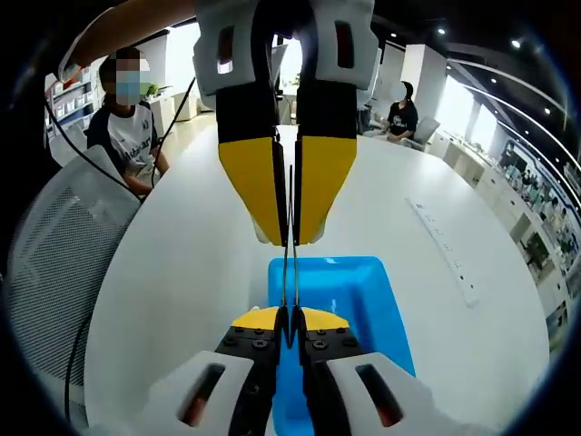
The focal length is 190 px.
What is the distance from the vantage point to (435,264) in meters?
0.26

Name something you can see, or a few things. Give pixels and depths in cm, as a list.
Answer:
- container [353,291]: 21.5 cm
- power strip [445,245]: 29.7 cm

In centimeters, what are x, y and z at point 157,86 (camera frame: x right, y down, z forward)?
(-265.8, -267.6, 234.9)

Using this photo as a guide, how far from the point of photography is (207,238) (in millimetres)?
255

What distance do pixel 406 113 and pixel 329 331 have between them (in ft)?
7.67

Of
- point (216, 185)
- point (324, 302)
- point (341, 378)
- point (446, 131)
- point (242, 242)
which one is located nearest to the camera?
point (341, 378)

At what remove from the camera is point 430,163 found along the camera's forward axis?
2.238ft

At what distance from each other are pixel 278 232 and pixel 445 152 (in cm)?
330.4

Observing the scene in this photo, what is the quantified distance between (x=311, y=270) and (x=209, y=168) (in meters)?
0.34

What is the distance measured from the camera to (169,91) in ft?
8.88

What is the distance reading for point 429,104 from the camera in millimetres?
2594

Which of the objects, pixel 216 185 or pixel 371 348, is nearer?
pixel 371 348

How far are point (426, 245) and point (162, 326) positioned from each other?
424 mm

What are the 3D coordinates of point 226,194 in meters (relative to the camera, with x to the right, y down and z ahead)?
(-0.120, -0.050, 0.333)

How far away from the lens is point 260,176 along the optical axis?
69 mm

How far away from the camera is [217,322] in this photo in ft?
0.57

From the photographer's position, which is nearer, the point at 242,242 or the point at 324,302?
the point at 324,302

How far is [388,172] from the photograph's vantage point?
496mm
